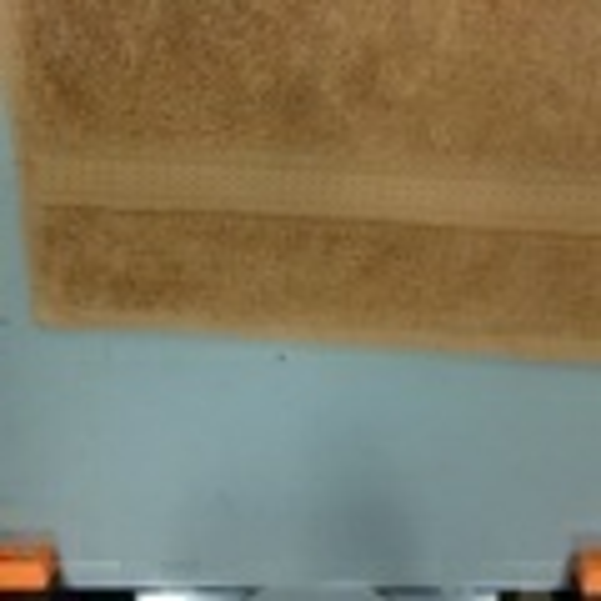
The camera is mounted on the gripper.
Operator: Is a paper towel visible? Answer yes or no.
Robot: no
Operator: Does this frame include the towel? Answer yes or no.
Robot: yes
